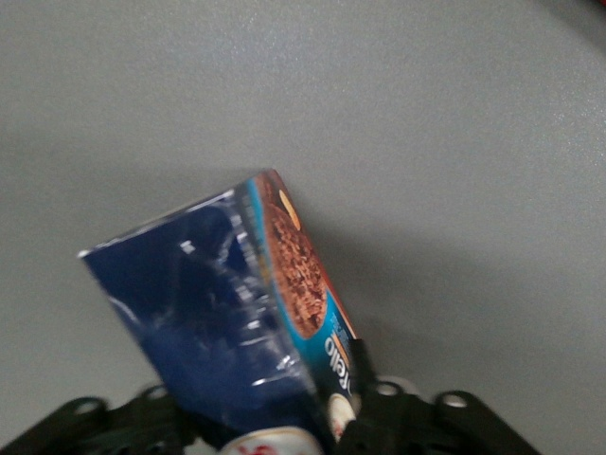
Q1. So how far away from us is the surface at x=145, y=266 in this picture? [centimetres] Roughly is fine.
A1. 9 centimetres

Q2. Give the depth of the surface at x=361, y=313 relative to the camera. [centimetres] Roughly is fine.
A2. 17 centimetres

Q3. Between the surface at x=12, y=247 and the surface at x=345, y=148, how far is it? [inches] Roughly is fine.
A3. 6 inches

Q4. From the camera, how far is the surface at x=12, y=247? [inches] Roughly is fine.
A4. 7 inches

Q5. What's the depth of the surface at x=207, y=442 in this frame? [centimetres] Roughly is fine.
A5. 11 centimetres

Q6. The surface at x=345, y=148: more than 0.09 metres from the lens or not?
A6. yep

